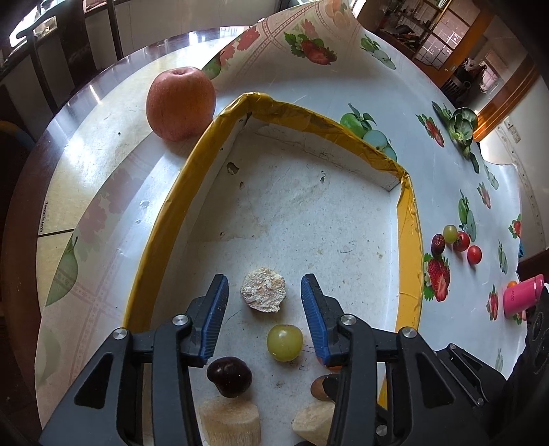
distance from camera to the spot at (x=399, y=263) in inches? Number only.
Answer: 6.6
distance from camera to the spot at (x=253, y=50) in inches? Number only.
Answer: 8.2
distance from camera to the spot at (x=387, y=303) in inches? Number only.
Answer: 6.4
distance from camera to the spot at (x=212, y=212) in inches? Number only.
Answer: 6.2
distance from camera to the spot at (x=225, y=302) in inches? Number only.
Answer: 4.3
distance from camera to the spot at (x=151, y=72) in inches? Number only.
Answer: 10.5
